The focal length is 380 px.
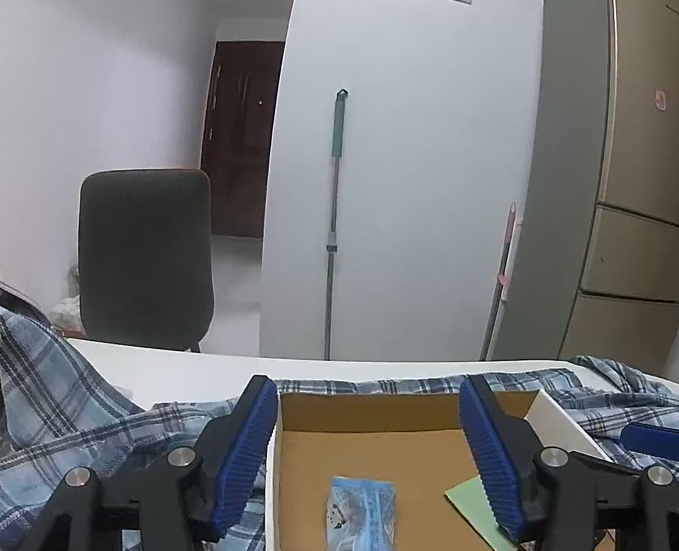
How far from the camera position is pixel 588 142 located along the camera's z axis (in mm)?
880

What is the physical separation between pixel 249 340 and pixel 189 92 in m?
2.570

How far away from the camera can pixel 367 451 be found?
0.276m

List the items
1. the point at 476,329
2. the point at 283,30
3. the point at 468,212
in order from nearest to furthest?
the point at 468,212, the point at 476,329, the point at 283,30

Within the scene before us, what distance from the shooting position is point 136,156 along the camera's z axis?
2474 mm

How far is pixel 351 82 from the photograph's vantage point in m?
1.206

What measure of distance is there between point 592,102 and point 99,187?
4.363ft

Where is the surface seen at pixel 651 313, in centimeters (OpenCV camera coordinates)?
(99.4, 11.8, 90.9)

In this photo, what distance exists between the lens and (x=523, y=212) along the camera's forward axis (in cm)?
131.8

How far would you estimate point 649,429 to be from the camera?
16.0 cm

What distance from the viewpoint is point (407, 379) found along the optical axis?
0.390 metres

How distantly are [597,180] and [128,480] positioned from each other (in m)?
1.123

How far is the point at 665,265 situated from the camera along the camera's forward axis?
86.1cm

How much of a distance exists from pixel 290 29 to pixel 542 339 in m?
1.375

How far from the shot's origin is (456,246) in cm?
137.0

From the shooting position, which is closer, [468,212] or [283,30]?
[468,212]

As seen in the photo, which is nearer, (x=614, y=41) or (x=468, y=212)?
(x=614, y=41)

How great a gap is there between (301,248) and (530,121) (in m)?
0.994

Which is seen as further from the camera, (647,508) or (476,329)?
(476,329)

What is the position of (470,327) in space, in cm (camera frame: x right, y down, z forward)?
(52.8, 21.2, 146.3)

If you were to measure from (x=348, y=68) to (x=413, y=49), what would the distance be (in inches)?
9.59

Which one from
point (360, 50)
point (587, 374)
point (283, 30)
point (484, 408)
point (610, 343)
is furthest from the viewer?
point (283, 30)

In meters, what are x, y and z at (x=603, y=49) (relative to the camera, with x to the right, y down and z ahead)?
(0.735, -0.660, 0.744)
